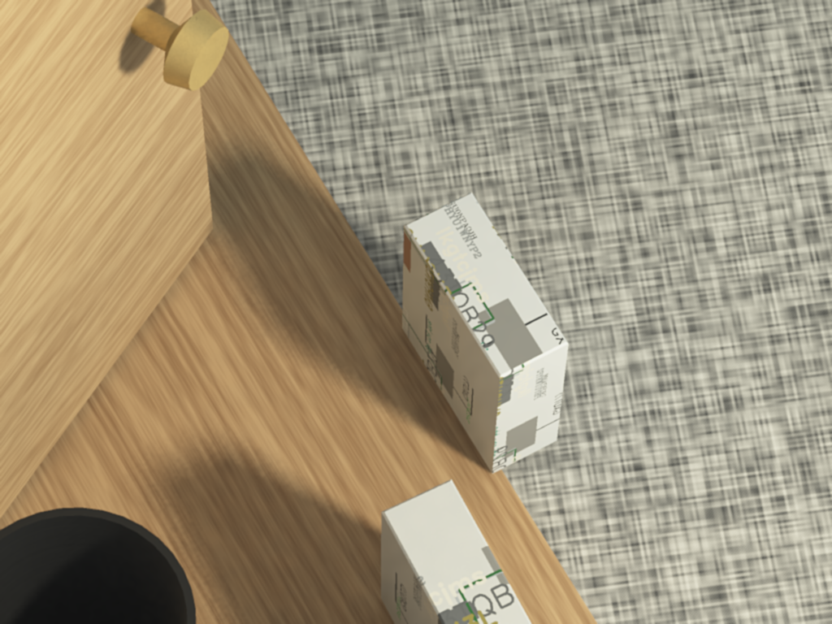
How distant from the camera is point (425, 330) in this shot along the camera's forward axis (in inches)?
50.00

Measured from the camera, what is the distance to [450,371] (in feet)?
4.145

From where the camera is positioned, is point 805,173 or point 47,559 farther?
point 805,173

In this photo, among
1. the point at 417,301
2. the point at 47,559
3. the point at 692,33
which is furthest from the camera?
the point at 692,33

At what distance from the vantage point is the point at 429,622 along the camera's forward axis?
3.882 feet

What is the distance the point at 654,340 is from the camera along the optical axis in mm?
1306

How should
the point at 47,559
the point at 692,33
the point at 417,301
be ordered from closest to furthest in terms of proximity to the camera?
1. the point at 47,559
2. the point at 417,301
3. the point at 692,33

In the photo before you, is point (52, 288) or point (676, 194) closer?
point (52, 288)

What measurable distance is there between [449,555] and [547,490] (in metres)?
0.115

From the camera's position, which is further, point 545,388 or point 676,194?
point 676,194

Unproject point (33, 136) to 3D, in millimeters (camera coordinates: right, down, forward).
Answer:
(-124, -57, 1094)

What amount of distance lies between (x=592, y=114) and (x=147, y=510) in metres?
0.243

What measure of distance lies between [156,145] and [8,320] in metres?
0.091

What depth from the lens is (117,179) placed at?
3.902 feet

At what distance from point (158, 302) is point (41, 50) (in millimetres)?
255

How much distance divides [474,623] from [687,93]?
0.289 meters

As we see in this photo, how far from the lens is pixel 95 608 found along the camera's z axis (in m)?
1.205

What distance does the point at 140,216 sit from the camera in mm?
1232

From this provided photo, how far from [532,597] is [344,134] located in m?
0.210

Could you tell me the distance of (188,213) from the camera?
1.281 metres

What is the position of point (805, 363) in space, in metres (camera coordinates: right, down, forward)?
(0.150, 0.020, 1.302)

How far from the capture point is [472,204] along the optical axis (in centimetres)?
122.9

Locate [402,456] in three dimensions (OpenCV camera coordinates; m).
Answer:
(-0.005, 0.055, 1.281)
